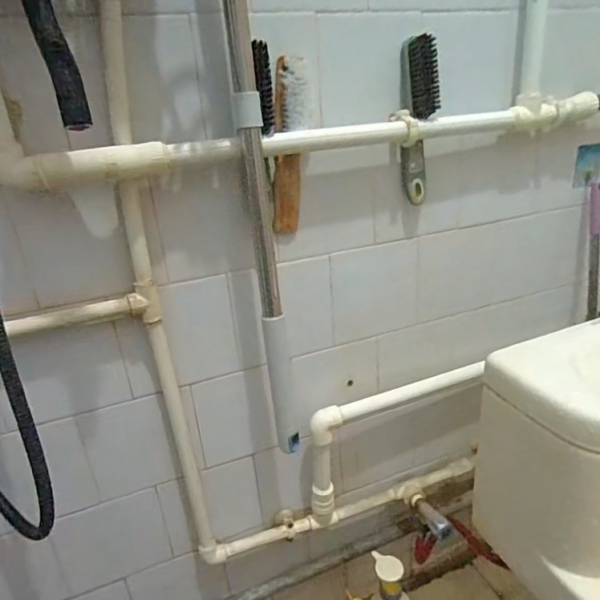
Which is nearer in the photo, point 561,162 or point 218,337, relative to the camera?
point 218,337

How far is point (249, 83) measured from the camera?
1.601ft

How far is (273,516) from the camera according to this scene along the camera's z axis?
2.539ft

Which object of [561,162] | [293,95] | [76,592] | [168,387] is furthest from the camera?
[561,162]

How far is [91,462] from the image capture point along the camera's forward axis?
621 millimetres

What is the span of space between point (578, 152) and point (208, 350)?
2.296ft

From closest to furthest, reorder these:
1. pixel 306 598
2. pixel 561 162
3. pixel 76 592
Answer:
pixel 76 592 < pixel 561 162 < pixel 306 598

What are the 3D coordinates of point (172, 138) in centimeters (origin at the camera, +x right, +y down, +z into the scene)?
(-14.7, -18.7, 53.1)

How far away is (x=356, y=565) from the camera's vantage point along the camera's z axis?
2.805ft

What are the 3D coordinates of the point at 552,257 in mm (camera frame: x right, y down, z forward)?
(460, -77, 838)

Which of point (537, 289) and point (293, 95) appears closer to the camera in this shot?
point (293, 95)

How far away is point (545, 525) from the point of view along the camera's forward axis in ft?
1.769

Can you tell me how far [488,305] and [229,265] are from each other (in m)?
0.471

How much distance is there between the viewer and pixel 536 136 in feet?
2.385

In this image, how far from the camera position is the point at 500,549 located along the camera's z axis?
61.9 cm

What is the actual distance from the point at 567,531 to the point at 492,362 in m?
0.200

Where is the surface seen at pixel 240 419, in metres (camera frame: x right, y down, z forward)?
(-0.090, 0.180, 0.693)

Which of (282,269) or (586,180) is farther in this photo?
(586,180)

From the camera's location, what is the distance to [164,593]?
0.740 meters

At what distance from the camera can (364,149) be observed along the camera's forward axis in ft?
2.067

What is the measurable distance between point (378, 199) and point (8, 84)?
458mm

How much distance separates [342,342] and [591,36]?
2.073 feet

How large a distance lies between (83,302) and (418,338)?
512 mm
